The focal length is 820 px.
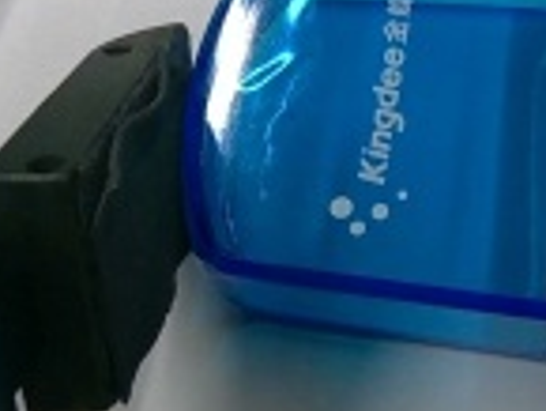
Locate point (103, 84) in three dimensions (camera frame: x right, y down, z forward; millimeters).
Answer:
(-16, -12, 79)

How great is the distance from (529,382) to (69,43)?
0.078 meters

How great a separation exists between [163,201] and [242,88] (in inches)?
0.63

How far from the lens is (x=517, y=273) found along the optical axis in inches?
3.07

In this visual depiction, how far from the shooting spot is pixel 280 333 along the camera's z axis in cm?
10.1

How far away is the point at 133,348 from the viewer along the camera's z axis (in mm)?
76

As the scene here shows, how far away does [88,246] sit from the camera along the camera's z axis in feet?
0.222

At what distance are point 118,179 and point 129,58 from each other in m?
0.017

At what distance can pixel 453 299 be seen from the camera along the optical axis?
7.4 cm

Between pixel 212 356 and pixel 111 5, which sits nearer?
pixel 212 356

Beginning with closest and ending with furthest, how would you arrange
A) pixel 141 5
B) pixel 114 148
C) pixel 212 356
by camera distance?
pixel 114 148
pixel 212 356
pixel 141 5

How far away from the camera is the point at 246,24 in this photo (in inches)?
3.52

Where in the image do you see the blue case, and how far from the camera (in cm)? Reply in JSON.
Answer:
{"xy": [465, 137], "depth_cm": 8.4}

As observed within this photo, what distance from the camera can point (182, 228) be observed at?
0.085 meters

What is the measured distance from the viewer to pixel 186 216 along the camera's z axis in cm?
8.2

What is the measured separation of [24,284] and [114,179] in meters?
0.011

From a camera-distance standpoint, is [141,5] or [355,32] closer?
[355,32]

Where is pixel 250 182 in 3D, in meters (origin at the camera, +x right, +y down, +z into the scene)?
(-0.002, -0.002, 0.086)
